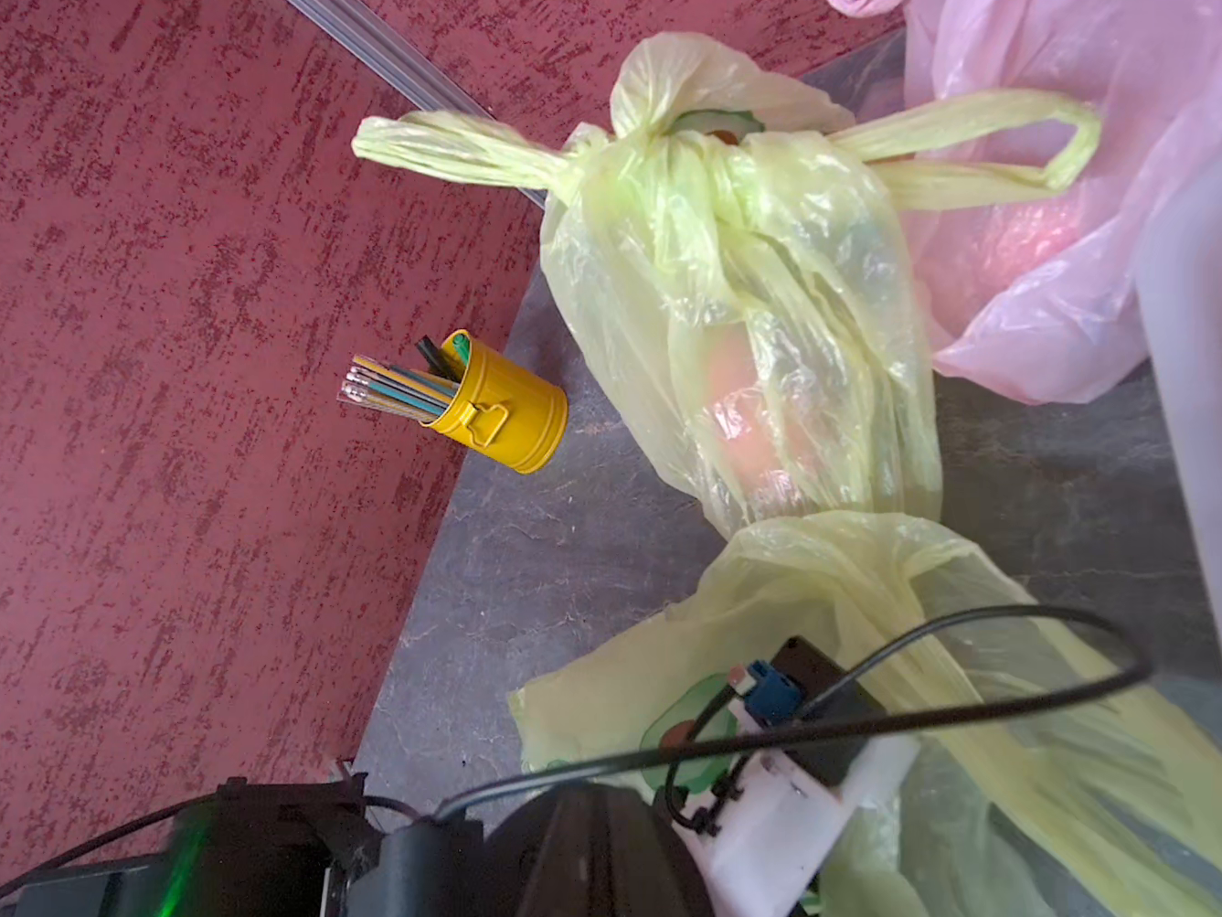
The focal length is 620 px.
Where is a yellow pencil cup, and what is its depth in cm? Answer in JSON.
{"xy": [504, 416], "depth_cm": 56.1}
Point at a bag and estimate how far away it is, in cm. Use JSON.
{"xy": [723, 260], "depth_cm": 23.5}
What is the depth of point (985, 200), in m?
0.220
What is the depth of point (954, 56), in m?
0.222
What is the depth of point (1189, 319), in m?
0.178
